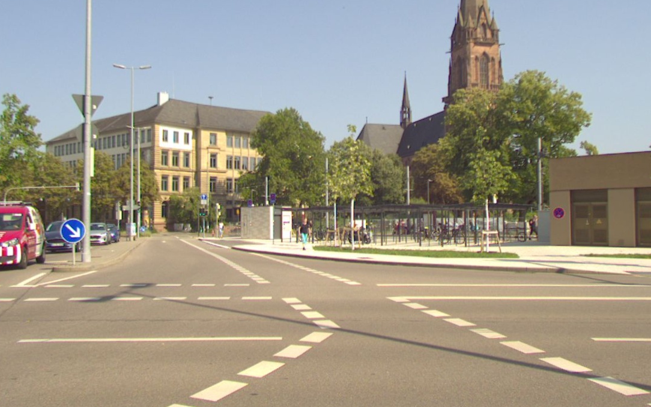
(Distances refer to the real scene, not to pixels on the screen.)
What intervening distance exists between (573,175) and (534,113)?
4929 centimetres

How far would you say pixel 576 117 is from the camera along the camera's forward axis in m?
73.9

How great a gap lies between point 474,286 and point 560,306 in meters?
2.57

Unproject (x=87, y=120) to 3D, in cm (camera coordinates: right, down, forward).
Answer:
(-653, -221, 1628)

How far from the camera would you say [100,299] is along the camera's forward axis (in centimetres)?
980

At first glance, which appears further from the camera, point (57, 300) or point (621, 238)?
point (621, 238)

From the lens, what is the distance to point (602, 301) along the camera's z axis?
1005 cm

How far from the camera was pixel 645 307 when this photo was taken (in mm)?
9171

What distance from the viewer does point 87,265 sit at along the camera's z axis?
15619 millimetres

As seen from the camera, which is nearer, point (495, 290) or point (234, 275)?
point (495, 290)

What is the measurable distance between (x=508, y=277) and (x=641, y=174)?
18.7m

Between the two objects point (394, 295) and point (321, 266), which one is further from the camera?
point (321, 266)

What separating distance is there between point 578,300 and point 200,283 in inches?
283

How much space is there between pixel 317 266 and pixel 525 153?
203ft

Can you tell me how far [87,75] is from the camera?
1645 cm

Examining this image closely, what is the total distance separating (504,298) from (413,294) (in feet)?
5.02

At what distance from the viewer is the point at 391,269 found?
17016mm

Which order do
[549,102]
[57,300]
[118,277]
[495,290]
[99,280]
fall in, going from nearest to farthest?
1. [57,300]
2. [495,290]
3. [99,280]
4. [118,277]
5. [549,102]

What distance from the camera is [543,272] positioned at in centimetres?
1628

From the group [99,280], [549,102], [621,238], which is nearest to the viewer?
[99,280]

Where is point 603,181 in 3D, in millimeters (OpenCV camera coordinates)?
(13883, -1072, 30321)

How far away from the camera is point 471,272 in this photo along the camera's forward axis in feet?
54.3

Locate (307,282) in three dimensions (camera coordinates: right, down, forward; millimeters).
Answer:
(-388, 1618, 12631)
